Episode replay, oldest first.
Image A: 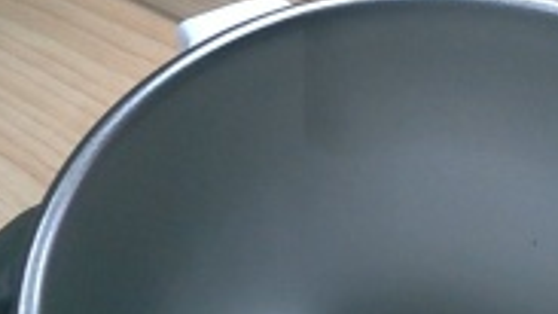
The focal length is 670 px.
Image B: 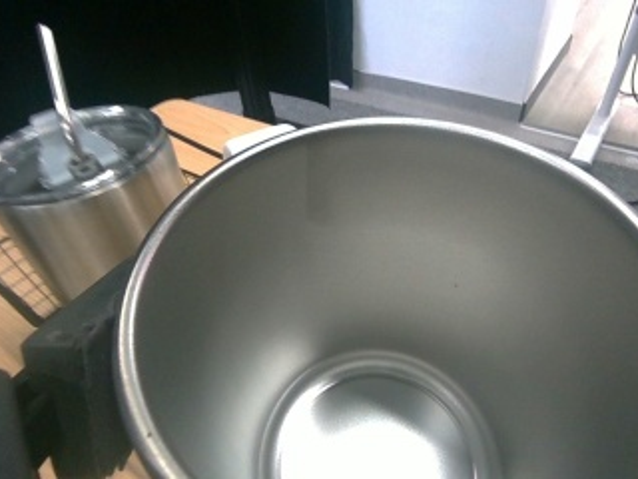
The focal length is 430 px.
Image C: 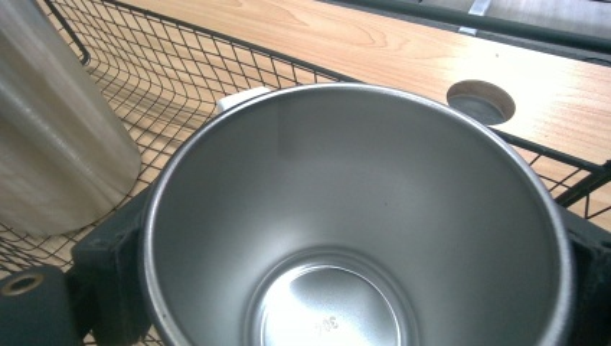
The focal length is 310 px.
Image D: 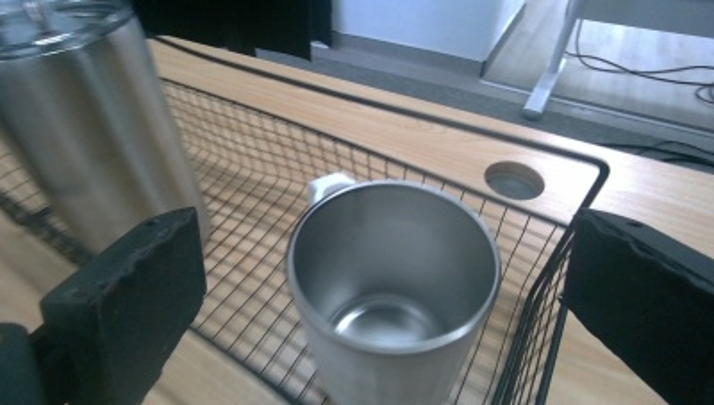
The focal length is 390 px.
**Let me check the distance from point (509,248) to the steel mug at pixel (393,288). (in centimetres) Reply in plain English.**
In the real scene, point (509,248) and the steel mug at pixel (393,288) are separated by 10.2 cm, point to point.

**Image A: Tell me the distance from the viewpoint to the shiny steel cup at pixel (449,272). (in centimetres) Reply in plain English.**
The camera depth at the shiny steel cup at pixel (449,272) is 10.5 cm.

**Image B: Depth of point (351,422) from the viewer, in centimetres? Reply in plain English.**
Point (351,422) has a depth from the camera of 10.5 cm.

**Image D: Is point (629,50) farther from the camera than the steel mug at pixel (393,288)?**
Yes.

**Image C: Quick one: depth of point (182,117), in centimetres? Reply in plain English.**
Measured from the camera, point (182,117) is 24.6 cm away.

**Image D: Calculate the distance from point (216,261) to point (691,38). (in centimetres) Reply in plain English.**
distance from point (216,261) to point (691,38) is roughly 269.5 cm

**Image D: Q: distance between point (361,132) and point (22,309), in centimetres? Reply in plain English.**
Point (22,309) lies at a distance from point (361,132) of about 30.6 cm.

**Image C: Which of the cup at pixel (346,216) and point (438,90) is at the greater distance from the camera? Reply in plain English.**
Looking at the cup at pixel (346,216) and point (438,90), the one further back is point (438,90).

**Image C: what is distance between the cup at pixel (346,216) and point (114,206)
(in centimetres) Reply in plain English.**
Measured point to point, the cup at pixel (346,216) and point (114,206) are 16.4 cm apart.

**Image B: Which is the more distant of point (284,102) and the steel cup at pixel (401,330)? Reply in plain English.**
Given point (284,102) and the steel cup at pixel (401,330), the farther one from the lens is point (284,102).

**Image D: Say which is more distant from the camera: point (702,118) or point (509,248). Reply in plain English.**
Of point (702,118) and point (509,248), the more remote from the camera is point (702,118).

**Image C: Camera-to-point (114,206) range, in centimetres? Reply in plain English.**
Relative to the camera, point (114,206) sits at a depth of 19.9 cm.

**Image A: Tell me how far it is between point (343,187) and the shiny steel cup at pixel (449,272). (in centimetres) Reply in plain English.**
Measured in 3D, the distance from point (343,187) to the shiny steel cup at pixel (449,272) is 2.3 cm.

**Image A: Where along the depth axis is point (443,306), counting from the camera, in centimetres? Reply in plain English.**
The camera is separated from point (443,306) by 10.8 cm.

